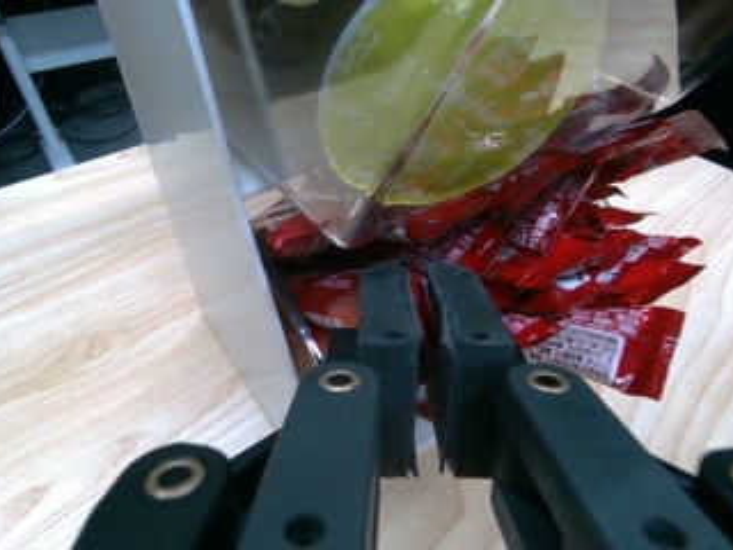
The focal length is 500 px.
When point column 168, row 237 and point column 573, row 319 are compared by distance to the camera, the closer is point column 573, row 319.
Point column 656, row 134 sits 13.4 cm from the camera.
The depth of point column 46, row 486 is 19.4 cm.
A string stretched from point column 257, row 122 to point column 168, row 237 would measure 21.8 cm.
From the viewpoint of this photo, point column 720, row 237 is 31.3 cm away.
As for point column 177, row 195 and point column 257, row 122, the farther away is point column 177, row 195.
The real-world distance between point column 177, row 195 and point column 720, row 237 is approximately 32.1 cm.
The straight-line distance between point column 656, row 134 and point column 46, row 486 is 24.6 cm.
